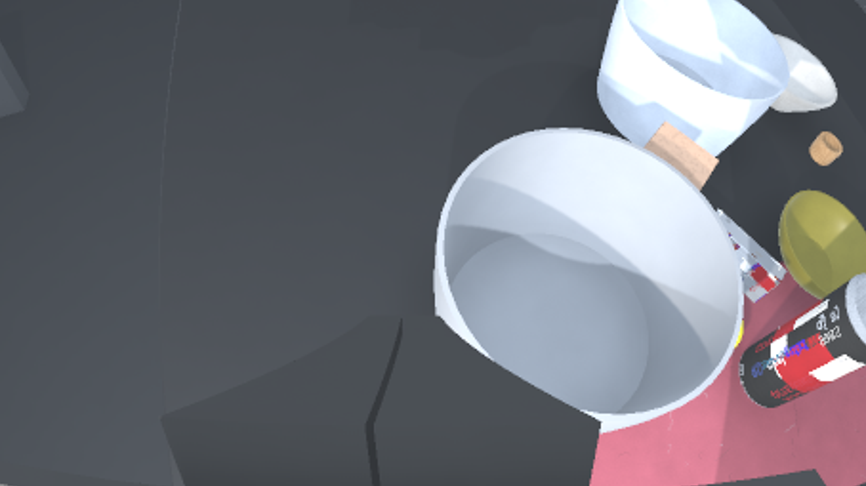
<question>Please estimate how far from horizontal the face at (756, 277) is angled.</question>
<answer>89°.</answer>
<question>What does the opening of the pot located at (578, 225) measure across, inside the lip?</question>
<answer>17 cm.</answer>
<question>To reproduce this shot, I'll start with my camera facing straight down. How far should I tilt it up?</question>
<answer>30°.</answer>
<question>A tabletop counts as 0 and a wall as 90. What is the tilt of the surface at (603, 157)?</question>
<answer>87°.</answer>
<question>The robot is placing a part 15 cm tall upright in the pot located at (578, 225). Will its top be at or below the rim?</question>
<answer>Nope.</answer>
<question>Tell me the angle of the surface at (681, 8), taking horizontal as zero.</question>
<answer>84°.</answer>
